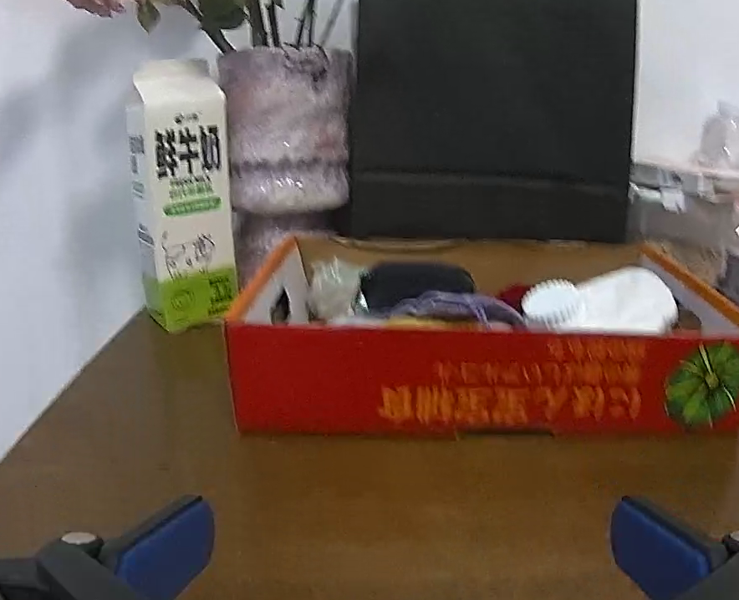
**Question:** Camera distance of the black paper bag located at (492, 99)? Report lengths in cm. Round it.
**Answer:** Roughly 53 cm

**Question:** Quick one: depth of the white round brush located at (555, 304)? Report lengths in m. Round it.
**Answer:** Roughly 0.40 m

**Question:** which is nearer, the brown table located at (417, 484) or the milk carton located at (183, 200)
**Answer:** The brown table

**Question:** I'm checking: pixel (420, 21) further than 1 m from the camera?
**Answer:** No

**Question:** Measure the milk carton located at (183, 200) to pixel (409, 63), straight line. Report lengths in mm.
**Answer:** Roughly 228 mm

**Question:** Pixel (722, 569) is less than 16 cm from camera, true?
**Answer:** Yes

